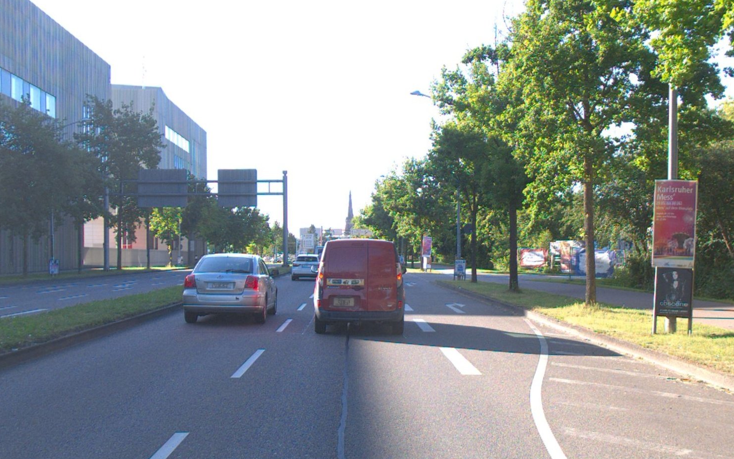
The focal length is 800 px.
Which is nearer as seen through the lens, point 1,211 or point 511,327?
point 511,327

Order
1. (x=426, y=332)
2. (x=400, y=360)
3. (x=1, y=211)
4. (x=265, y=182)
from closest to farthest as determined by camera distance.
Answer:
(x=400, y=360) < (x=426, y=332) < (x=1, y=211) < (x=265, y=182)

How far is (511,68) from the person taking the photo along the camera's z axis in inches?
767

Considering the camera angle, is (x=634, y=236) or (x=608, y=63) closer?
(x=608, y=63)

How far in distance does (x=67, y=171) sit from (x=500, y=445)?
151 ft

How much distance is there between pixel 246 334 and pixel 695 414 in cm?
918

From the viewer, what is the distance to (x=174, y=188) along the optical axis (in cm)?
6717

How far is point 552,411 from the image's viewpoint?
7.89 metres

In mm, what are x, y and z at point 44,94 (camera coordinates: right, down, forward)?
(-28145, -11190, 70908)

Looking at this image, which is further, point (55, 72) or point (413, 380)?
point (55, 72)

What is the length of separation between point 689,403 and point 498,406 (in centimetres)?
200

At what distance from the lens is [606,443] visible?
651cm

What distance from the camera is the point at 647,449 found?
6.24m

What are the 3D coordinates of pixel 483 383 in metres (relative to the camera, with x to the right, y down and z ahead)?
(1.39, 1.75, 9.48)

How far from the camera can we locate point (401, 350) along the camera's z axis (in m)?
12.8

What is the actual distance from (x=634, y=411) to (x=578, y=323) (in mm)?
8979

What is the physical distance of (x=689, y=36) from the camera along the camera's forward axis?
8.83 m

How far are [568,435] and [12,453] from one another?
176 inches

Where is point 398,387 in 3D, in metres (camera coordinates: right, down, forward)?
(0.37, 1.73, 9.25)

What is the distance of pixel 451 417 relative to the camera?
7.53m

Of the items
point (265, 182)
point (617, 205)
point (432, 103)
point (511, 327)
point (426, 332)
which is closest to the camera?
point (426, 332)

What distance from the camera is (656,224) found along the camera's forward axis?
15.2m

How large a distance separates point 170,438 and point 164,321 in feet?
37.0
